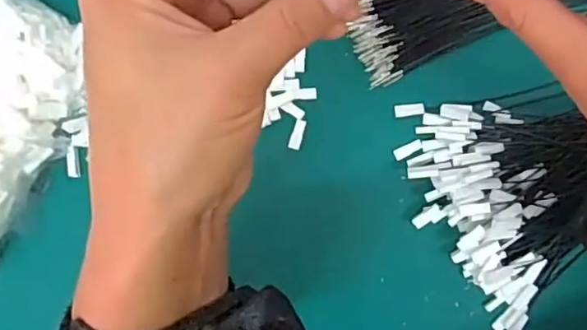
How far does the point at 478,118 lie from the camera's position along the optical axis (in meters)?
0.367

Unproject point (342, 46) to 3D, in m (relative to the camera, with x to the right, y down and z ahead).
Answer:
(0.035, -0.079, 0.394)

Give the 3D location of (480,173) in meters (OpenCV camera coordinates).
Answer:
(0.115, 0.005, 0.343)

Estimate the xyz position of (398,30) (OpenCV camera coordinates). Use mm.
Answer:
(71, -89, 385)

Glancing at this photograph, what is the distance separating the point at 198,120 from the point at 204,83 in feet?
0.039

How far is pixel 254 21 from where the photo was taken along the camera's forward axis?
200 millimetres

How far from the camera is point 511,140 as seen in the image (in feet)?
1.182

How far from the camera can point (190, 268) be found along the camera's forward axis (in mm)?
234

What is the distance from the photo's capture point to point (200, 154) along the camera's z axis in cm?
20.3

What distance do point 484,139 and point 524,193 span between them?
0.043 m

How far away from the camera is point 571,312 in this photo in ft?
1.140

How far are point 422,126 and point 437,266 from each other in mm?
92

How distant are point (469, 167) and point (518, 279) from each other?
81mm

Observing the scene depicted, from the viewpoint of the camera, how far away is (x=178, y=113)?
0.199 metres

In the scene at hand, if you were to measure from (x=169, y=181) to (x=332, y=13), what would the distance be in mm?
77

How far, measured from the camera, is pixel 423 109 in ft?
1.251

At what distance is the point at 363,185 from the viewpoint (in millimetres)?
385
